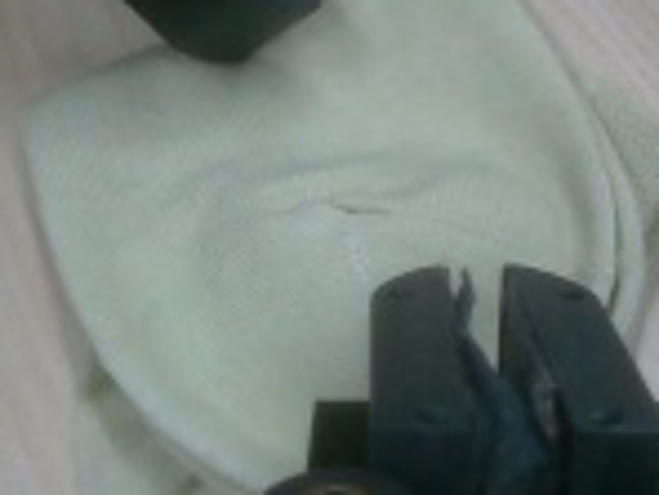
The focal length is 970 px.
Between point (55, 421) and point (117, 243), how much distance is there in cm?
3.0

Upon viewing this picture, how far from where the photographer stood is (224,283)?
124 millimetres

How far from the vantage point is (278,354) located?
0.378 feet

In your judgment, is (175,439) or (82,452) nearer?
(175,439)

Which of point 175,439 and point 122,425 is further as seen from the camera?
point 122,425

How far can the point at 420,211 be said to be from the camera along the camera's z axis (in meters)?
0.121

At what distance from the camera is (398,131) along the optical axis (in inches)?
5.40

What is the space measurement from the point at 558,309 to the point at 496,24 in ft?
0.238

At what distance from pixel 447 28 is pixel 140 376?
0.234ft

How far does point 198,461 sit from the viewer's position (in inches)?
4.49

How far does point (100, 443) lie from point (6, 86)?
7.1 cm

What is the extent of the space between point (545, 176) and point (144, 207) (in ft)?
0.186

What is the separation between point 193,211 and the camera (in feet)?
0.443

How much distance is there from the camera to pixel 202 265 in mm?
127

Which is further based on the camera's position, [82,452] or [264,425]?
[82,452]

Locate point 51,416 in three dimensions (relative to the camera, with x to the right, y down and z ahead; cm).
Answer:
(-4.1, 2.5, 14.6)

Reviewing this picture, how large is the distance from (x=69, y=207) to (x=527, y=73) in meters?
0.070

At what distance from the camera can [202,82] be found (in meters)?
0.160

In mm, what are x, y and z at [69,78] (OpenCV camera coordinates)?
(-46, -30, 176)

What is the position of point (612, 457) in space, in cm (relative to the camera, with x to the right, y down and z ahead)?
(2.0, 1.5, 6.6)

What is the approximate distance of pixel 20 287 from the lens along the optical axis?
0.157 metres
